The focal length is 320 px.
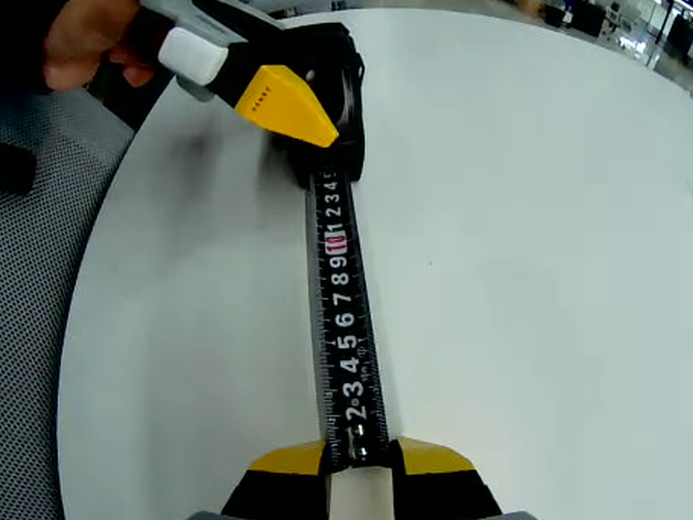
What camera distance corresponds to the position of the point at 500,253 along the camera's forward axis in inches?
6.35

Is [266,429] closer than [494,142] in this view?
Yes

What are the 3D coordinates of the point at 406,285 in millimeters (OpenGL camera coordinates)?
(29, -12, -155)

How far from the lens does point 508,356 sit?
0.435 ft

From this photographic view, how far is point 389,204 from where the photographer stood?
0.18m

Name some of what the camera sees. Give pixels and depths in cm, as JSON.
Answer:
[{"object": "blade", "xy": [342, 317], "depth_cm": 13.6}]

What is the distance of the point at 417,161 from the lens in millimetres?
200

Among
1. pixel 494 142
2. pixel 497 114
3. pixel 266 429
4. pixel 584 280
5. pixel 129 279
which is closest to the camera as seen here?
pixel 266 429

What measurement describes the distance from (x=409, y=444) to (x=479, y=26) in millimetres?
539

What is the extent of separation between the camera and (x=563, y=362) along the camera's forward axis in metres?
0.13

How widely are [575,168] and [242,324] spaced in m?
0.26

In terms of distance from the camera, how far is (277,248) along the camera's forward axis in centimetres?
17.1

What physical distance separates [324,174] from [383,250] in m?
0.06

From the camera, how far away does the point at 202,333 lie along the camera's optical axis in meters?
0.15

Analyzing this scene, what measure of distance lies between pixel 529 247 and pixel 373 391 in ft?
0.39

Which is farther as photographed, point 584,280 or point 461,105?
point 461,105

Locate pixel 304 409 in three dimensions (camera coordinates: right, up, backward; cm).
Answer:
(-1.8, -6.4, -12.7)

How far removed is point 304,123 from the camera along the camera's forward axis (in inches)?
5.50
